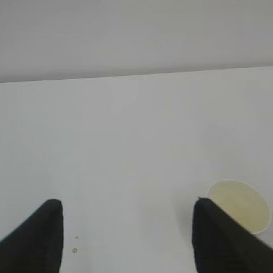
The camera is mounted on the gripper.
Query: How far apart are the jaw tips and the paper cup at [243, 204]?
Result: ~304 millimeters
